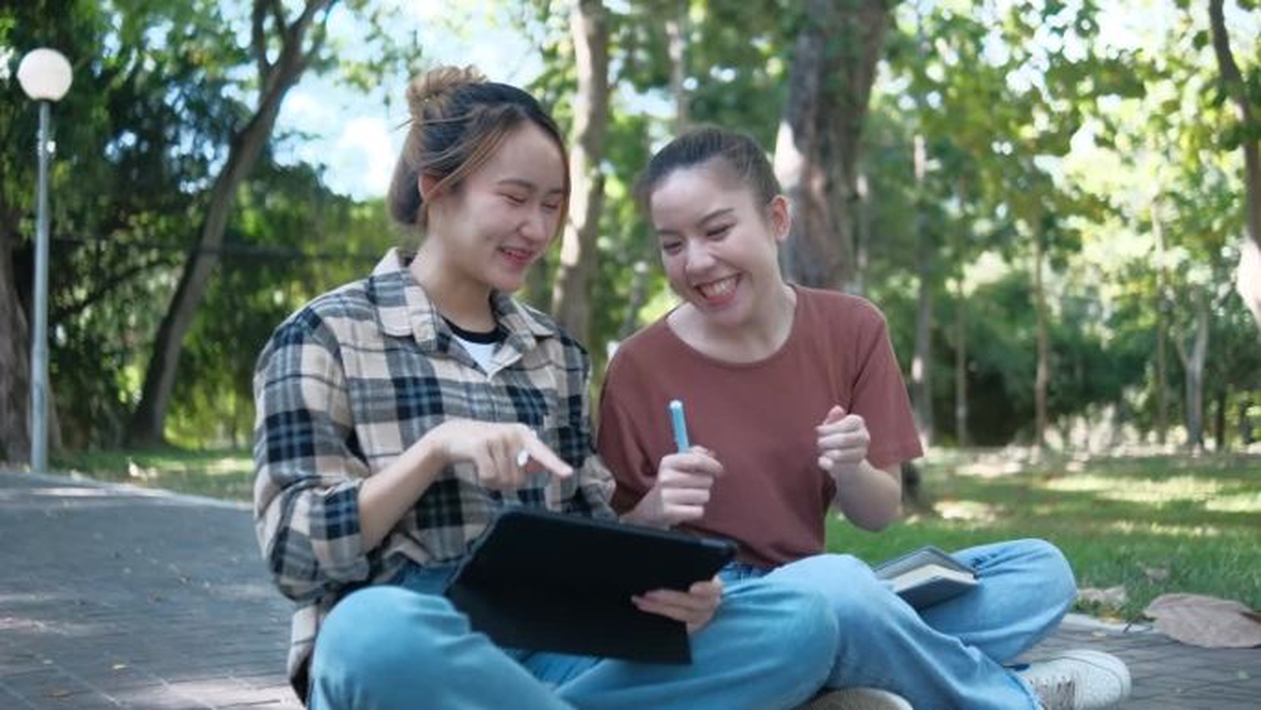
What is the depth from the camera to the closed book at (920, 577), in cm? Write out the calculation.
Edge pixels: (874, 569), (978, 584)
Real span across the view ≈ 22.7 cm
Span in pixels = √((978 − 874)² + (584 − 569)²) = 105 px
Focal length ≈ 1600 px
Depth = focal length × real span ÷ span in pixels = 1600 × 22.7 ÷ 105 = 345.9 cm
